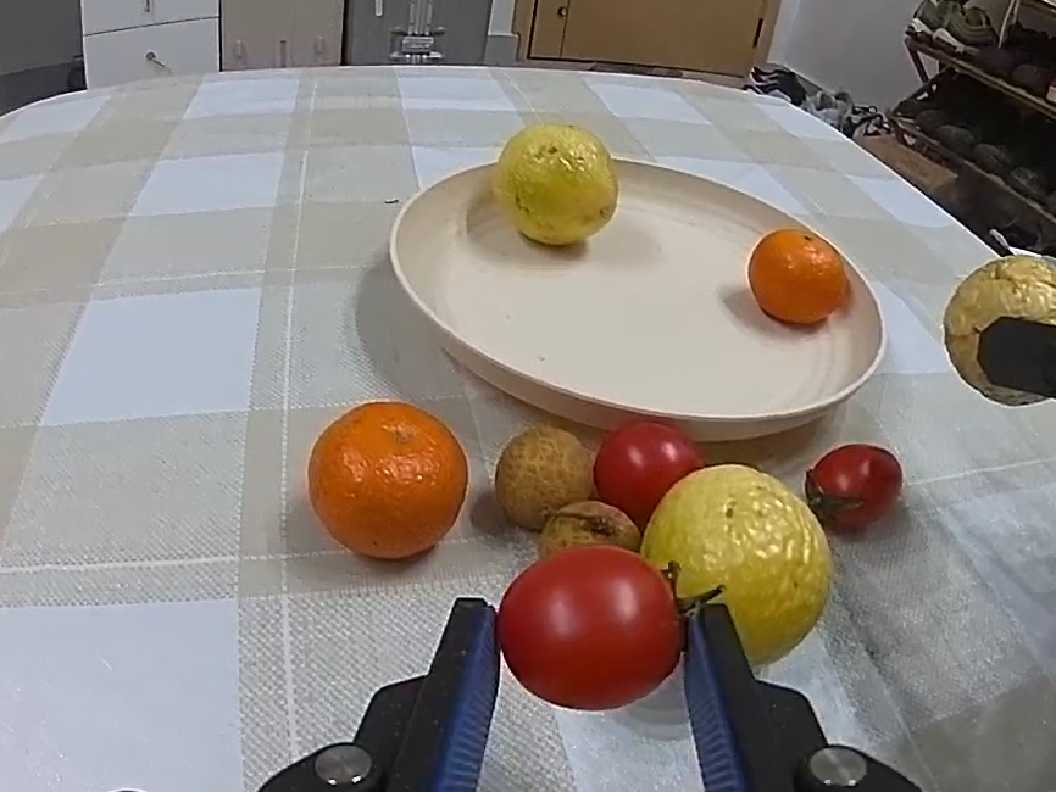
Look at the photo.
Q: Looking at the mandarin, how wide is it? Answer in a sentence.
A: The real-world width of the mandarin is close to 2.0 in.
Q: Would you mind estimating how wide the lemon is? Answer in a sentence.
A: In reality, the lemon is 2.3 in wide.
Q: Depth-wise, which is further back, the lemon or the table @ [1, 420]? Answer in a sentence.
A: Of the two, the lemon and the table, the farther is the lemon.
